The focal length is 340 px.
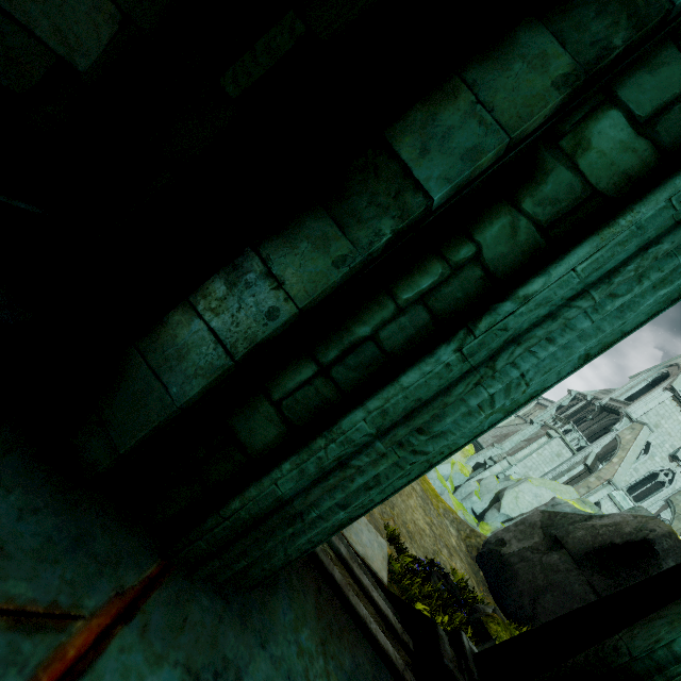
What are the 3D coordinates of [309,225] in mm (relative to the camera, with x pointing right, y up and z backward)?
(-129, 474, -1399)

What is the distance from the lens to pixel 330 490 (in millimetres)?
1704

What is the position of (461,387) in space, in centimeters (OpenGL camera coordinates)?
(52, -20, -147)

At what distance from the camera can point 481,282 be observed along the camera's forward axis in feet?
4.71

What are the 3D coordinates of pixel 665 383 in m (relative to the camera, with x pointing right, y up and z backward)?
(28.66, -3.80, -30.02)

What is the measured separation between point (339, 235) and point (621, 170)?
115 cm

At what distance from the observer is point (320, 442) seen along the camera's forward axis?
59.3 inches

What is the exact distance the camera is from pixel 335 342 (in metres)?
1.53

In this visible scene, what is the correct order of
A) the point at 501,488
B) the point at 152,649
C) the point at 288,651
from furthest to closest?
the point at 501,488
the point at 288,651
the point at 152,649

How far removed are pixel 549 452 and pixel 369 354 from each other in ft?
123

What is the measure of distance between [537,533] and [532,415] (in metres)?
49.4

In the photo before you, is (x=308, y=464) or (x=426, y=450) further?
(x=426, y=450)

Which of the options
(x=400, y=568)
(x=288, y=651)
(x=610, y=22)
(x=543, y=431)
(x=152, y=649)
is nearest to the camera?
(x=610, y=22)

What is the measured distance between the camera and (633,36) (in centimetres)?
122

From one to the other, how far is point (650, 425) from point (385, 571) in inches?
1446

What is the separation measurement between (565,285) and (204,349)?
1534 millimetres

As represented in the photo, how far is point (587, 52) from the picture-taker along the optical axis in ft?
4.06

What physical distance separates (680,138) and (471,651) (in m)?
4.12

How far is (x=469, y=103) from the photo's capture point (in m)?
1.30

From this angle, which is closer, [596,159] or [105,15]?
[596,159]

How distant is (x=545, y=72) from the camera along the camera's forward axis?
4.13 feet

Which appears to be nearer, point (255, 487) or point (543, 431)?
point (255, 487)

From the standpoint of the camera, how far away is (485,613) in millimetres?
6715
